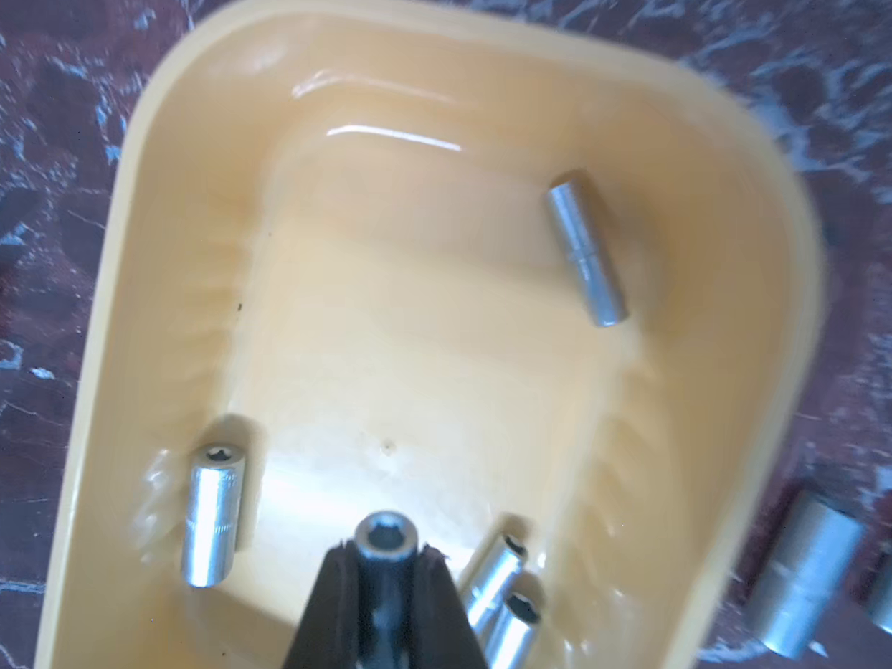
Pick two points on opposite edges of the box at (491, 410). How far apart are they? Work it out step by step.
Physical size ~ 16.9 cm
Opposite edges: (86, 342), (775, 458)
Apparent size = sqrt((775 - 86)**2 + (458 - 342)**2) = 699 px
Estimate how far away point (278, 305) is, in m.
0.187
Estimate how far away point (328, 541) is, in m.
0.193
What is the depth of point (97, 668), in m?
0.163
